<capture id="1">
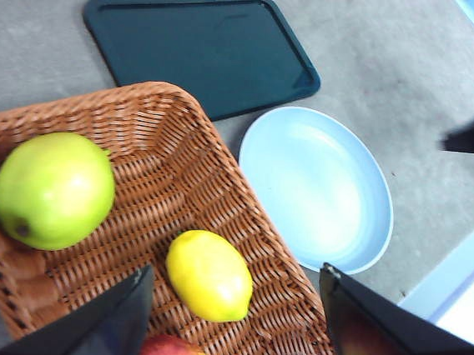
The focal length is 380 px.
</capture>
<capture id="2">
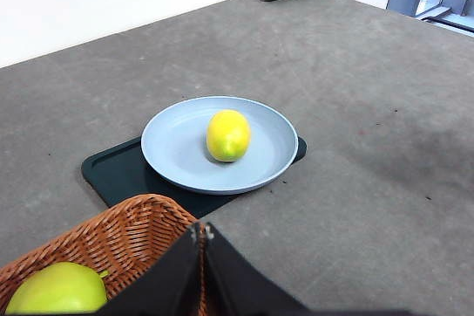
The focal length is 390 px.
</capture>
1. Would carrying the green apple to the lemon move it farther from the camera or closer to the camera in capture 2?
farther
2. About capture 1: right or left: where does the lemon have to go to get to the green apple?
left
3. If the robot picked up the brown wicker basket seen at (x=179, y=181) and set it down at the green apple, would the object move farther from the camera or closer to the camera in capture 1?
closer
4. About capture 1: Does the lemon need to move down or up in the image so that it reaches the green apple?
up
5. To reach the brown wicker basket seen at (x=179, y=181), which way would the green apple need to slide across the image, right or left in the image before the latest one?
right
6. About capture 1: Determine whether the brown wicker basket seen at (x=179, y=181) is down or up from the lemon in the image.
up
